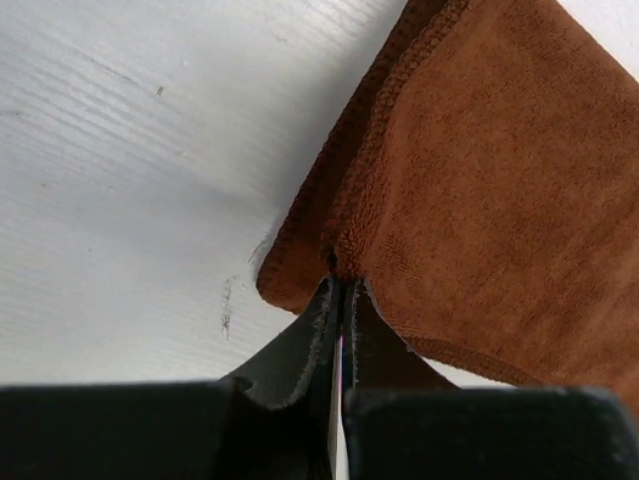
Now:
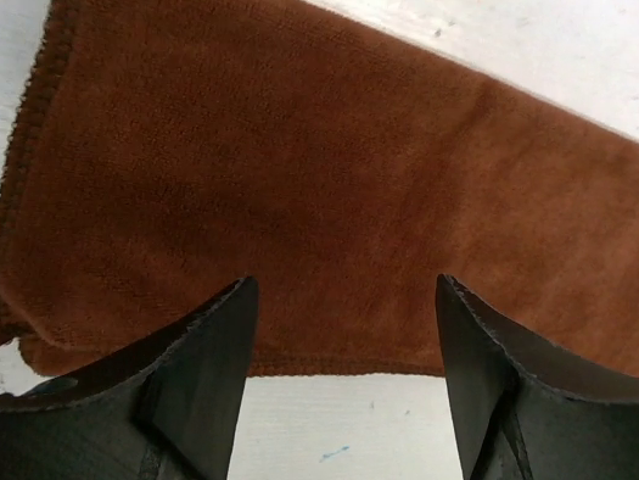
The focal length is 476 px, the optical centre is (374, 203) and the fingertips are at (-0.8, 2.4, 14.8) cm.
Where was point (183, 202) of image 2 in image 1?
[449, 188]
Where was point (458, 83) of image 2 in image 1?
out of view
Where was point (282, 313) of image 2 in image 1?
[469, 305]
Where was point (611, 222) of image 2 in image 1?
out of view
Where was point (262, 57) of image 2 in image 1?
[551, 76]
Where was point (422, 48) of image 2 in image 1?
out of view
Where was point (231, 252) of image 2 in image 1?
[461, 241]
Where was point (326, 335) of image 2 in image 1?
[490, 334]
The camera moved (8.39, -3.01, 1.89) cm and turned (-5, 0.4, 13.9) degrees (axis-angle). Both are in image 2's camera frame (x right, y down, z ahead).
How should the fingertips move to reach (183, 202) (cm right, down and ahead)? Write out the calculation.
Match in image 1: (449, 188)
Lens distortion: small
Corrected for the turn = (449, 188) rotated by (5, -0.4, -13.9) degrees = (435, 129)
Shift in x = 435 − 183 = 252 px
Pixels from centre = 435 − 374 = 61 px
Depth = (focal length × move right − pixels from centre × move ahead) ÷ shift = (476 × 8.39 − 61 × 1.89) ÷ 252 = (3993.64 − 115.29) ÷ 252 = 3878.35 ÷ 252 = 15.4 cm
Right of the camera = (x − centre x) × depth ÷ focal length = (183 − 374) × 15.4 ÷ 476 = -6.2 cm
Down from the camera = (y − centre y) × depth ÷ focal length = (202 − 203) × 15.4 ÷ 476 = 0.0 cm
From the fingertips = (right, down, depth) − fingertips = (-6.2, 0.0, 15.4) − (-0.8, 2.4, 14.8) = (-5.4, -2.4, 0.6) cm
Between the fingers? no
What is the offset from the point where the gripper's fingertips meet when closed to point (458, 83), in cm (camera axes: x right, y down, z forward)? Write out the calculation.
Match in image 1: out of view, so can't triangulate
Depth by eye ≈ 18.2 cm
Right of the camera = (x − centre x) × depth ÷ focal length = (458 − 374) × 18.2 ÷ 476 = 3.2 cm
Down from the camera = (y − centre y) × depth ÷ focal length = (83 − 203) × 18.2 ÷ 476 = -4.6 cm
From the fingertips = (right, down, depth) − fingertips = (3.2, -4.6, 18.2) − (-0.8, 2.4, 14.8) = (4.0, -7.0, 3.4) cm
Between the fingers? no
